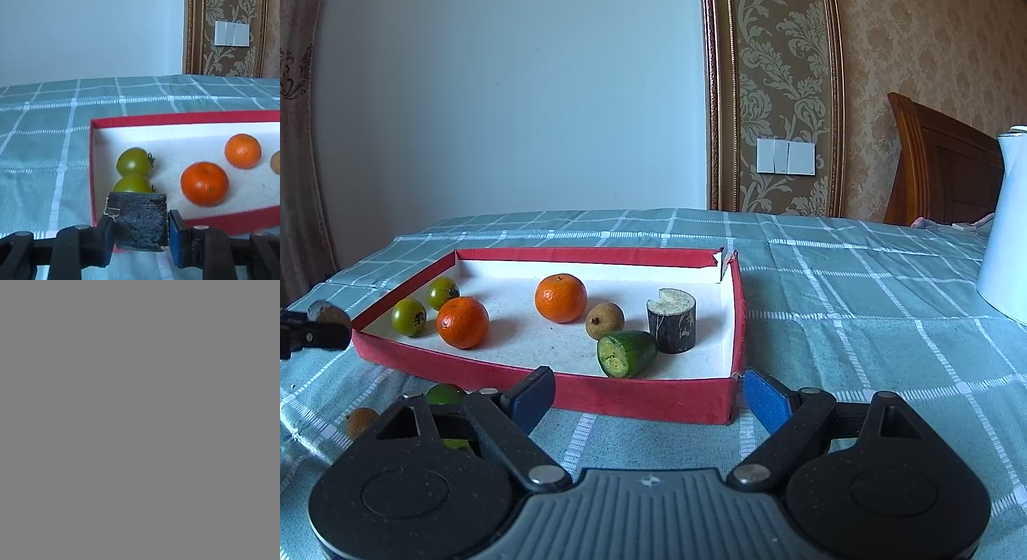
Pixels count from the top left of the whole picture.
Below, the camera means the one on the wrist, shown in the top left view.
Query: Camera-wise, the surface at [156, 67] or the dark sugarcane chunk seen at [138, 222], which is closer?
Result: The dark sugarcane chunk seen at [138, 222].
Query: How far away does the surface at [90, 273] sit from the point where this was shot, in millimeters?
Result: Roughly 185 millimeters.
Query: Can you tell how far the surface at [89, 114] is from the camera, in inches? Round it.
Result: Roughly 18 inches.
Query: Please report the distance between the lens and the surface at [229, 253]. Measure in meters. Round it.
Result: Roughly 0.08 meters.
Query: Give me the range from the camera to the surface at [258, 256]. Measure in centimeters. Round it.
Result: Roughly 8 centimeters.
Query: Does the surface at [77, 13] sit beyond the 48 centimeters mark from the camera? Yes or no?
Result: Yes.
